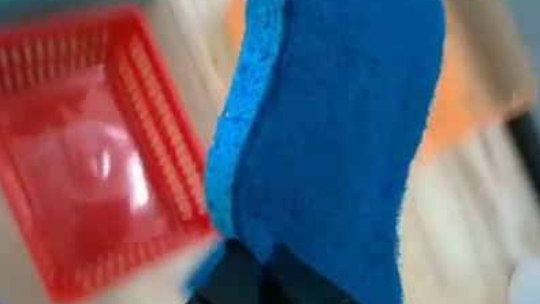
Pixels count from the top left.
Question: How far back from the lens is the red basket at (74,177)?
Answer: ~11 inches

Question: Which one is closer up, the spot at (260,193) or the spot at (524,206)?
Answer: The spot at (260,193)

Question: depth from camera for the spot at (287,60)
Answer: ~4 inches

Question: What is the depth value of the spot at (138,244)?
Answer: ~11 inches

Question: Depth estimate for the spot at (40,243), please.
Answer: ~10 inches

Question: Depth to the spot at (172,206), please.
Answer: ~12 inches

Question: So how far away from us is the spot at (334,10) in this picture?
Answer: ~4 inches

